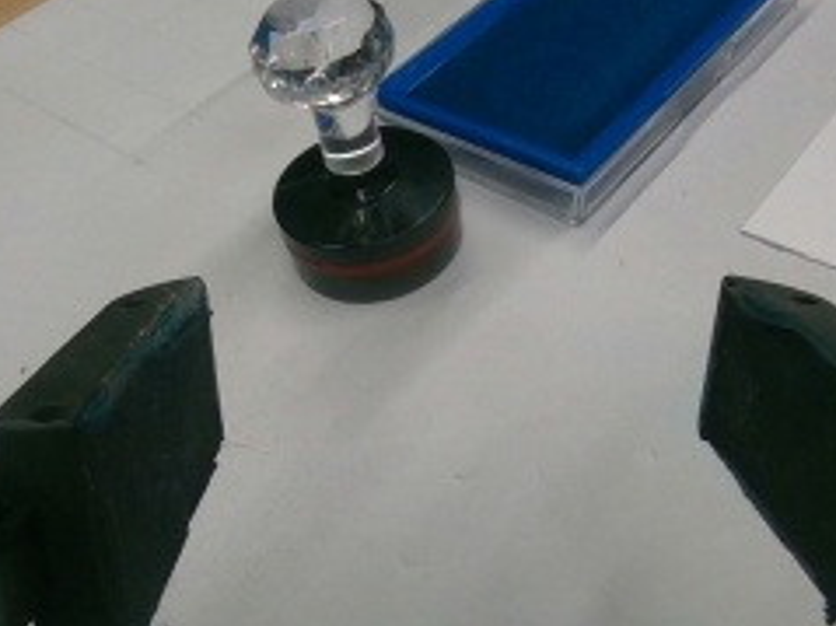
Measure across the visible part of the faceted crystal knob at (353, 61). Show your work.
Actual span ≈ 2.9 cm
Endpoints: (297, 106), (390, 32)
Span in the image = sqrt((390 - 297)^2 + (106 - 32)^2) = 119 px
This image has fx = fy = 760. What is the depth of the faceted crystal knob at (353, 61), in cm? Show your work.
Depth = focal length * actual span / span in the image = 760 * 2.9 / 119 = 18.5 cm
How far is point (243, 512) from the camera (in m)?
0.184
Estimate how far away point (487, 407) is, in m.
0.191
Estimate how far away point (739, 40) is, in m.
0.249
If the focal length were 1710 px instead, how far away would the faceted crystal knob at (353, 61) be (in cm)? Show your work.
Depth = focal length * actual span / span in the image = 1710 * 2.9 / 119 = 41.7 cm
